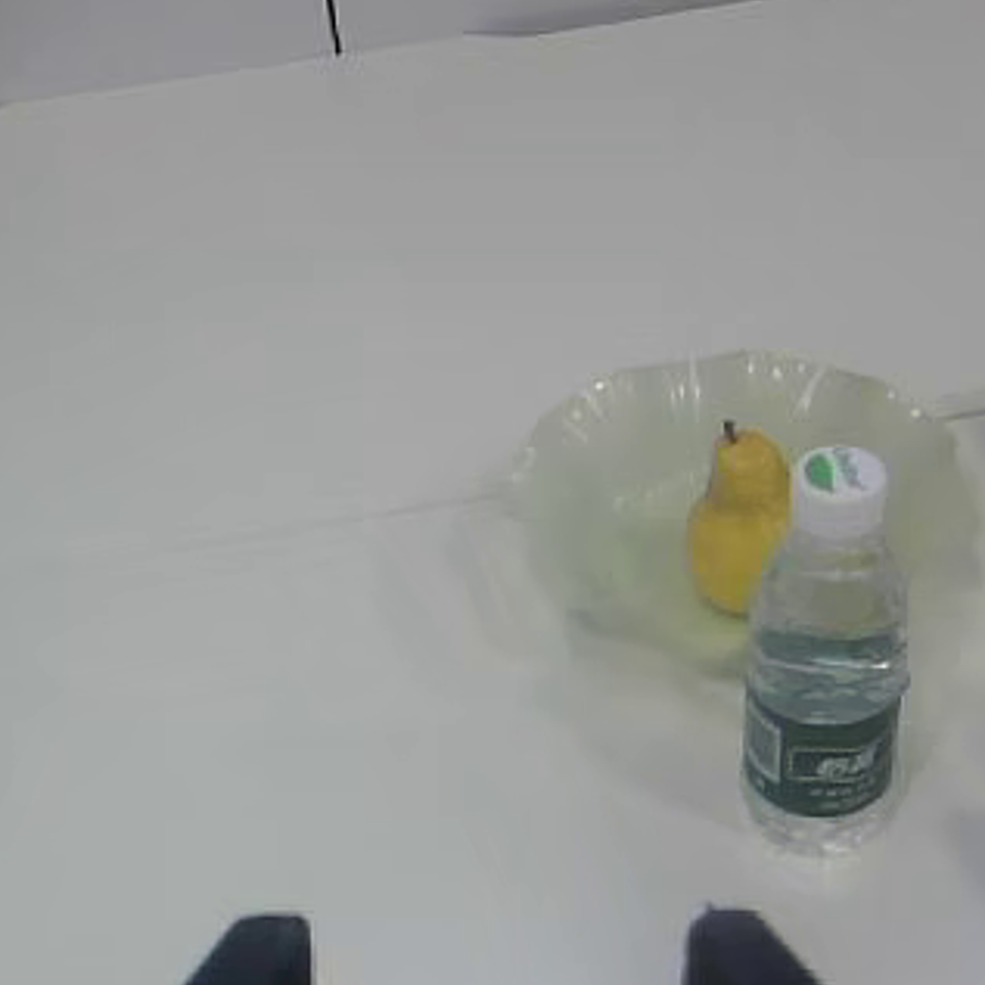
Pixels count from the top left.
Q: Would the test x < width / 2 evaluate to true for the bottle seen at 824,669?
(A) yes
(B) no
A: B
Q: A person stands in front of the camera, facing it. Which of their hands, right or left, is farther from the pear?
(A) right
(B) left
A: A
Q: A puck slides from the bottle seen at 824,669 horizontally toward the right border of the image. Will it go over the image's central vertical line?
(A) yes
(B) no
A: B
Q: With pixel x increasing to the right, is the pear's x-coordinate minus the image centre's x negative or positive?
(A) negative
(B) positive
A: B
